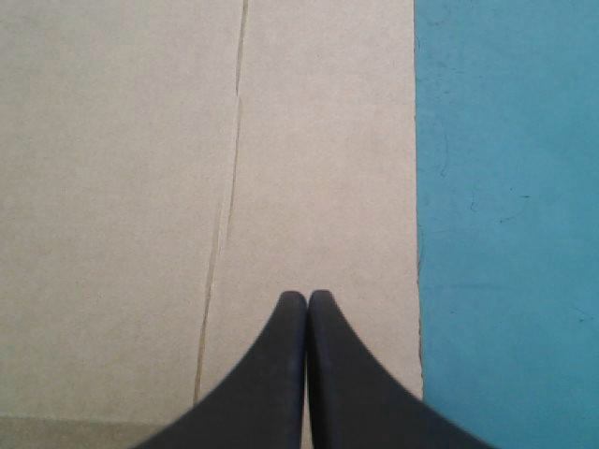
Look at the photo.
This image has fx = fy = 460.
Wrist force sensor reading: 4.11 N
Question: Which is further off, the board located at (141,168) or point (102,396)?
Answer: board located at (141,168)

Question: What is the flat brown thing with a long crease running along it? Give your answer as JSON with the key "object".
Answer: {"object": "cardboard"}

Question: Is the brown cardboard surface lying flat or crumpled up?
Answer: The cardboard is lying flat.

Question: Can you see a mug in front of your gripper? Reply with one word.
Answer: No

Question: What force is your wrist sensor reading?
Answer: 4.11 N

